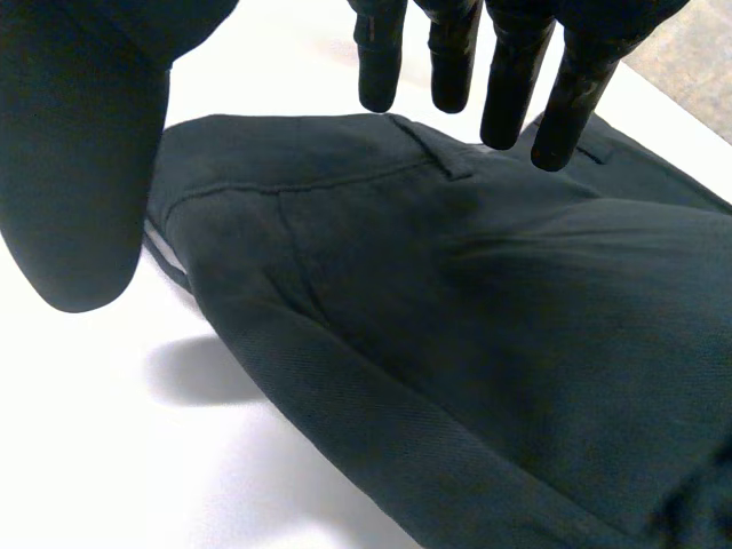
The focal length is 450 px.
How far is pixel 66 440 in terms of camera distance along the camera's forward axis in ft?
0.89

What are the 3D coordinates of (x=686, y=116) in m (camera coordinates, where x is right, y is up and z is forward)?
(0.498, 0.238, 0.685)

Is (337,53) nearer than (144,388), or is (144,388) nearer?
(144,388)

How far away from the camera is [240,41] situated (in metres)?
0.55

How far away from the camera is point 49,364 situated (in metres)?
0.29

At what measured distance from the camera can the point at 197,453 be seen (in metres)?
0.28

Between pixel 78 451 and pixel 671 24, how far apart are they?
978mm

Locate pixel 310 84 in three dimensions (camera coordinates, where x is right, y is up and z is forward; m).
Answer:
(-0.061, 0.220, 0.529)

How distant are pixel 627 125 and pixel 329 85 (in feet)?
1.35

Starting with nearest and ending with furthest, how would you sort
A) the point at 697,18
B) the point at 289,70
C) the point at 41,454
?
the point at 41,454 → the point at 289,70 → the point at 697,18

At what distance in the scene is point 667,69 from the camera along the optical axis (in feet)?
2.44

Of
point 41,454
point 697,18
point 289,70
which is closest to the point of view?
point 41,454

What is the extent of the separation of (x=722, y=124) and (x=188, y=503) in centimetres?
84.7

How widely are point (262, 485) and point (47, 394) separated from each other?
0.15m

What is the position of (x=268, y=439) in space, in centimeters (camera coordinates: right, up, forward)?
(-6.1, -11.0, 29.3)

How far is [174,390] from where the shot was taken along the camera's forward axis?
0.983 feet

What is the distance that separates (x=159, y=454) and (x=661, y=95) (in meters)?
0.85

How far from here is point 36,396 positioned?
0.926ft

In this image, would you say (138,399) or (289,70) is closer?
(138,399)

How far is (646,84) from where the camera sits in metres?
0.74

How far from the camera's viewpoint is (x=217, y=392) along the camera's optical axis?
0.998ft

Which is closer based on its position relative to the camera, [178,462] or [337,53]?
[178,462]

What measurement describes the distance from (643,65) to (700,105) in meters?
0.13
